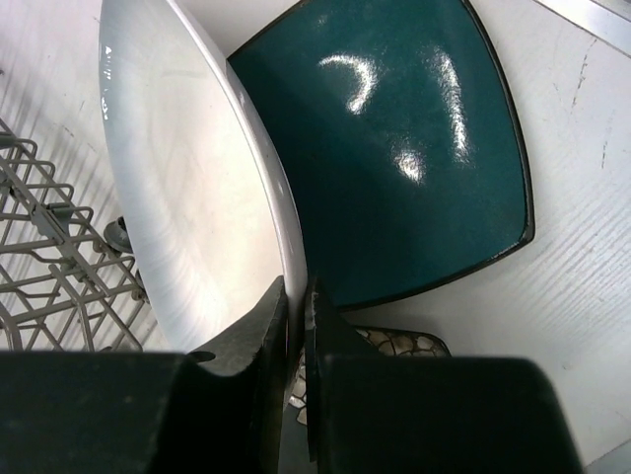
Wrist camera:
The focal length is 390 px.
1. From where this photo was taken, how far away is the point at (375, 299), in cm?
About 23.4 centimeters.
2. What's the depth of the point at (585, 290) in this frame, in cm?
It's 20.1 centimeters away.
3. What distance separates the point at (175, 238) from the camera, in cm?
Its depth is about 26.6 centimeters.
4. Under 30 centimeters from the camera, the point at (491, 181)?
Yes.
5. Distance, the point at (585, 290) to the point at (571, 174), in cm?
I'd say 6.1 centimeters.
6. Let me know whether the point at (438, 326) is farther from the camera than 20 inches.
No.
